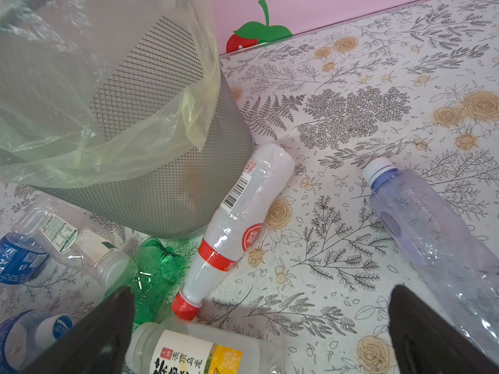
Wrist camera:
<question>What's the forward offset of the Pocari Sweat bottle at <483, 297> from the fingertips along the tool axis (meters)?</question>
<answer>0.076</answer>
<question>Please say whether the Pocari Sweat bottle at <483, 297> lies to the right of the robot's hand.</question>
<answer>Yes.</answer>
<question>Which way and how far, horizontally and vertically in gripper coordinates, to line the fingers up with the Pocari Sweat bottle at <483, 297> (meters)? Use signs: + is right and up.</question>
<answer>[0.181, -0.106]</answer>
